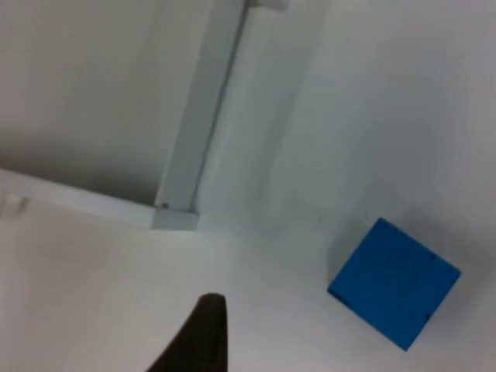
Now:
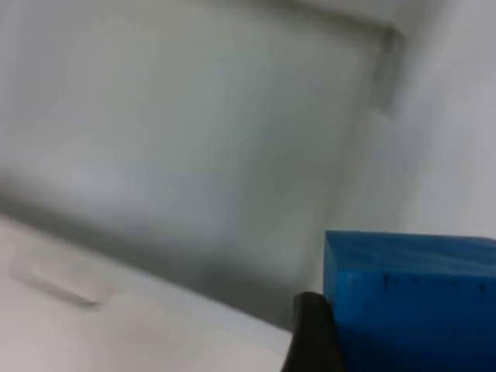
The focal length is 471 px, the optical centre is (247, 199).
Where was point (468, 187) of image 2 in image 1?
[346, 64]
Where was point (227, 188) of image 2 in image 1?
[118, 102]
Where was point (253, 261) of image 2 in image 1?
[146, 165]
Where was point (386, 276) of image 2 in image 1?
moved
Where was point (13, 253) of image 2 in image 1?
out of view
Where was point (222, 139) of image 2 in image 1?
[110, 57]
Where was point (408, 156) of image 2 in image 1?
[287, 44]
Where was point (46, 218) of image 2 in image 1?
out of view
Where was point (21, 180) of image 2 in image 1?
out of view
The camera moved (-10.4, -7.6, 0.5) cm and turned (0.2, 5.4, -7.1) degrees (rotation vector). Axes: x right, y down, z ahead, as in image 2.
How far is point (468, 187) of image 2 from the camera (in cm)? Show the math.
Match in image 1: (346, 64)
Lens distortion: small
Corrected for the turn = (346, 64) rotated by (-0.2, -5.4, 7.1) degrees = (316, 78)
Disparity in x = 316 − 468 = -152 px
Pixels from centre = 316 − 247 = 69 px
Depth = (focal length × move right − pixels from centre × move ahead) ÷ disparity = (471 × (-10.4) − 69 × 0.5) ÷ (-152) = (-4898.4 − 34.5) ÷ (-152) = -4932.9 ÷ (-152) = 32.5 cm
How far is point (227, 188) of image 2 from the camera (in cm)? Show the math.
Match in image 1: (118, 102)
Lens distortion: small
Corrected for the turn = (118, 102) rotated by (-0.2, -5.4, 7.1) degrees = (83, 82)
Disparity in x = 83 − 227 = -144 px
Pixels from centre = 83 − 247 = -164 px
Depth = (focal length × move right − pixels from centre × move ahead) ÷ disparity = (471 × (-10.4) − (-164) × 0.5) ÷ (-144) = (-4898.4 − (-82)) ÷ (-144) = -4816.4 ÷ (-144) = 33.4 cm
